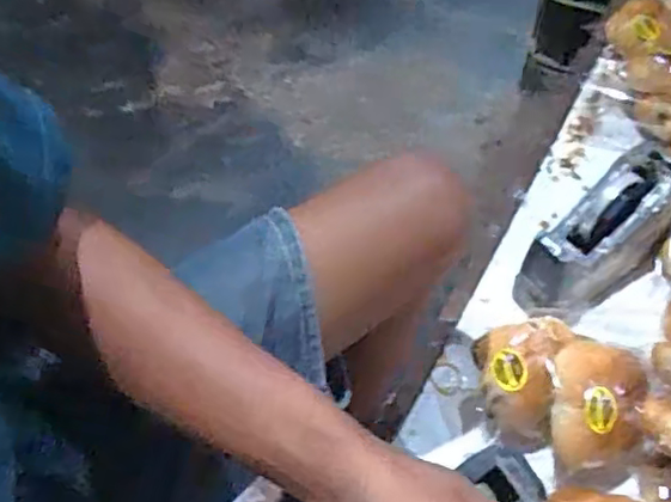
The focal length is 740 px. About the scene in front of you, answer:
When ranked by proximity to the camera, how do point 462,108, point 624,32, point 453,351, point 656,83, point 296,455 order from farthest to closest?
point 462,108
point 624,32
point 656,83
point 453,351
point 296,455

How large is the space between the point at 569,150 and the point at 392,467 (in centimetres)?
60.5

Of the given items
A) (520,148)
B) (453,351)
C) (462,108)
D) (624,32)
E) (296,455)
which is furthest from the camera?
(462,108)

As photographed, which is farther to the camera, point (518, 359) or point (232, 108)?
point (232, 108)

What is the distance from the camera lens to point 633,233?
0.742m

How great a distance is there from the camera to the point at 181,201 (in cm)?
112.4

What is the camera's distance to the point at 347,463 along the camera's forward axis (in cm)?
39.2

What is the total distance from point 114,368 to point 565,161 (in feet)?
2.021

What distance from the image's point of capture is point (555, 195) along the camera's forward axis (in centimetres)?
85.7

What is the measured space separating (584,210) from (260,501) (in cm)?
49.7

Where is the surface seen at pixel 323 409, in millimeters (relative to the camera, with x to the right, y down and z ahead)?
(-6, 88, 409)

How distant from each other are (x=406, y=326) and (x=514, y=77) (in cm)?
76.8

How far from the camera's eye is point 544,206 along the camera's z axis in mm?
847

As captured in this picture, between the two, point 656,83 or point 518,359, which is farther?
point 656,83

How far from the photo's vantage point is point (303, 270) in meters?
0.527

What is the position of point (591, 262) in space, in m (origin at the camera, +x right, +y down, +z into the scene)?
(0.262, 0.011, 0.732)

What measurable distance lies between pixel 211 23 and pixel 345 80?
27.1 cm

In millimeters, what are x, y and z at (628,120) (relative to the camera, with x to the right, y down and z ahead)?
(351, -157, 863)

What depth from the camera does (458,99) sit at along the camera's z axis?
1230mm

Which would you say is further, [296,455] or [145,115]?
[145,115]

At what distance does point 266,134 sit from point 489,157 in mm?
354

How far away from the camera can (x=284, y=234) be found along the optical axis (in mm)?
540

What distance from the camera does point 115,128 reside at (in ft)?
4.027
